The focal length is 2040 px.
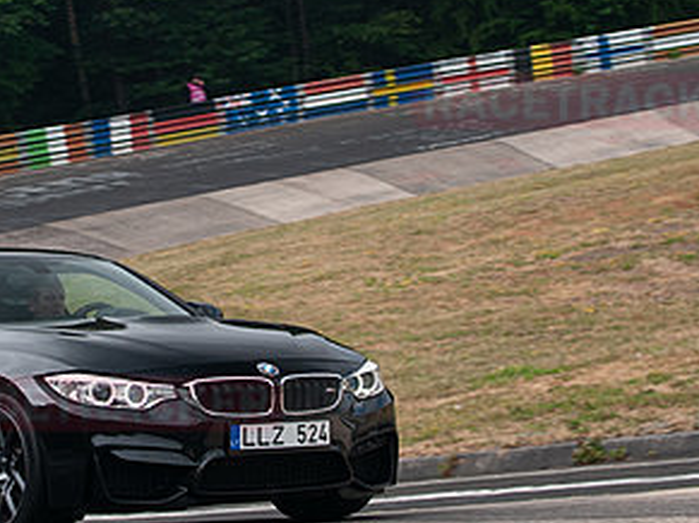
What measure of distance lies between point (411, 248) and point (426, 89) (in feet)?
93.2

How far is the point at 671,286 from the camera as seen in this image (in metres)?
21.5

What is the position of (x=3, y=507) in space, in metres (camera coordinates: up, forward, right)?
(-1.16, 9.56, -1.62)

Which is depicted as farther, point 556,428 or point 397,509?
point 556,428

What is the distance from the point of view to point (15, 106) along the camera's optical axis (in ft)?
224

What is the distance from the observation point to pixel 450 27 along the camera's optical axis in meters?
75.0

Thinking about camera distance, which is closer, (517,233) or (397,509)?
(397,509)

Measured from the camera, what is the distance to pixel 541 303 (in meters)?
21.7

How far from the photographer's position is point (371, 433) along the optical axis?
1017 centimetres

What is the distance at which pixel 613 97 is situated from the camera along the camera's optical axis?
51119 mm

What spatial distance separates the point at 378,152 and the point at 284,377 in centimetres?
3680

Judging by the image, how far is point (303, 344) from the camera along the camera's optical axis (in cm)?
1021

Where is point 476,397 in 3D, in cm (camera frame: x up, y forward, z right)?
(-108, 1658, 101)

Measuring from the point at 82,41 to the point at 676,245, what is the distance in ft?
161

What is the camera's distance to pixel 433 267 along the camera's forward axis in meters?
26.5

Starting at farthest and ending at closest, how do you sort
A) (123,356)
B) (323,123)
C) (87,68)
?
1. (87,68)
2. (323,123)
3. (123,356)

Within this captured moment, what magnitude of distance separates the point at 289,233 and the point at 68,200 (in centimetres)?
972

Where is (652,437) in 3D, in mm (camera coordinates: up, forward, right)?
(-1155, 13762, 1977)

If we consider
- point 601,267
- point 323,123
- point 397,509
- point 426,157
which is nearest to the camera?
point 397,509

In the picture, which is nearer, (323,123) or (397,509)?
(397,509)

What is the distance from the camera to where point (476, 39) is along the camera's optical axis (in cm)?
7331

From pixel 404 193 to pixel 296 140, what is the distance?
8.58m

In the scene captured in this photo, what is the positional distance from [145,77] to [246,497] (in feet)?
203
